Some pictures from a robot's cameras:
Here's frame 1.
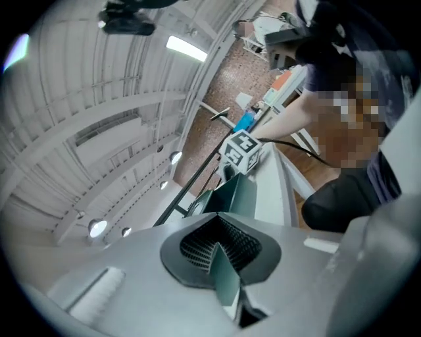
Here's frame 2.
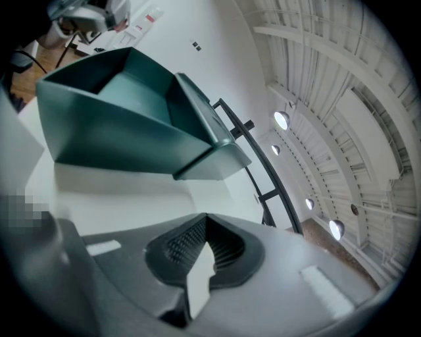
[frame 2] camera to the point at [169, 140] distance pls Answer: 0.08 meters
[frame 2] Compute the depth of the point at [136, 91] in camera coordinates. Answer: 0.18 meters
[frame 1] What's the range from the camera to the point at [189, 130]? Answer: 4.27 meters
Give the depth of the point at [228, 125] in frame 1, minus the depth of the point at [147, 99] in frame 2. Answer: 3.41 meters
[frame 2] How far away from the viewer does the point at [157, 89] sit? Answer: 0.22 meters
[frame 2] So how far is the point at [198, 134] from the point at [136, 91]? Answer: 0.23 meters
